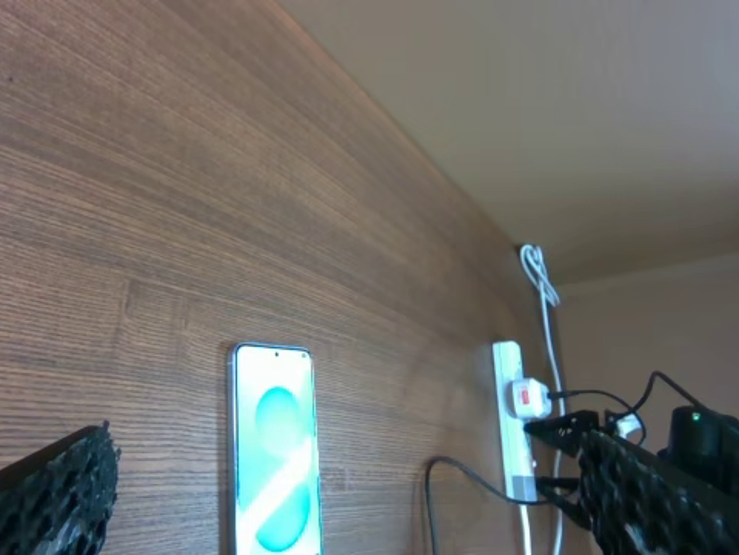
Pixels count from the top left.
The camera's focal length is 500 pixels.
**Distance of the socket at column 510, row 424 from camera < 100 centimetres? True or false?**
true

**please estimate depth for the spot at pixel column 168, row 176
(in centimeters) A rough figure will do. Just the number.**
29

**How far from the camera would you say the spot at pixel column 362, row 494 is, in centimeters? A rough figure will do. Just the number.**
37

**Say the depth of the spot at pixel column 313, row 93. (in centimeters) A rough figure will do. Just the number.**
44

**The spot at pixel column 410, row 79 vs the spot at pixel column 280, row 380: is the first one farther from the camera? True or false?**
true

**From this vantage point, how far off is the spot at pixel column 367, row 67, in centimeters? A rough figure will do. Just the number.**
50

